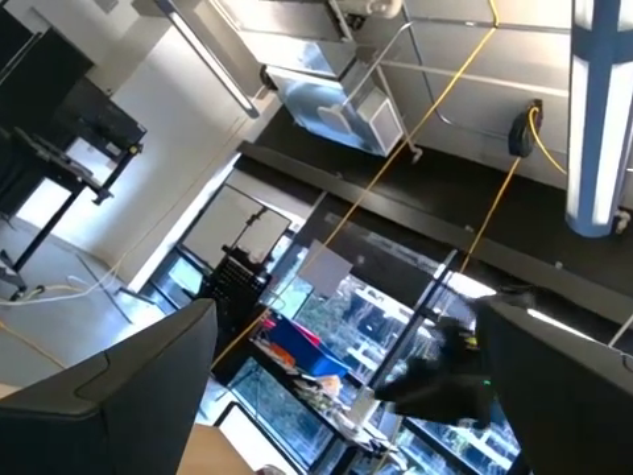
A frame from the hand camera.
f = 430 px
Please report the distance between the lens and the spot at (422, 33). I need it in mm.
Close to 3117 mm.
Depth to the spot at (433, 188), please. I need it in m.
Close to 3.984 m.
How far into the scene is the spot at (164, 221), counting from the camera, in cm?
That's 483.5 cm.
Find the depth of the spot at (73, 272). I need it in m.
4.146 m.
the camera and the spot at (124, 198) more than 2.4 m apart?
Yes
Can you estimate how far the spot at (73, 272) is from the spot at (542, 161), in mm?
4365 mm or so.
